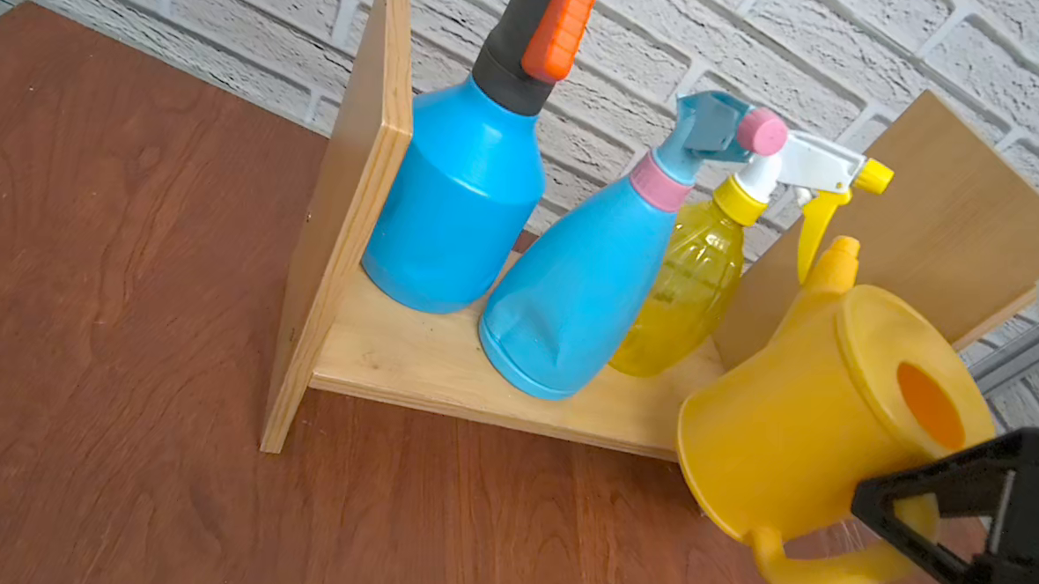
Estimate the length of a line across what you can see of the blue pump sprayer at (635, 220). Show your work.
True span ≈ 19.1 cm
Edges: (507, 378), (735, 97)
Apparent span = sqrt((735 - 507)^2 + (378 - 97)^2) = 362 px
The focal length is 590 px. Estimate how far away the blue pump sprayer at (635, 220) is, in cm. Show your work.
Distance = focal length * true span / apparent span = 590 * 19.1 / 362 = 31.1 cm
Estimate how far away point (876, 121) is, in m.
0.581
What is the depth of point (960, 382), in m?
0.292
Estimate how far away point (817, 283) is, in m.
0.328
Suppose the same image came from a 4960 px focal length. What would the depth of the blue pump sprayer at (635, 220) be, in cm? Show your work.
Distance = focal length * true span / apparent span = 4960 * 19.1 / 362 = 261.7 cm
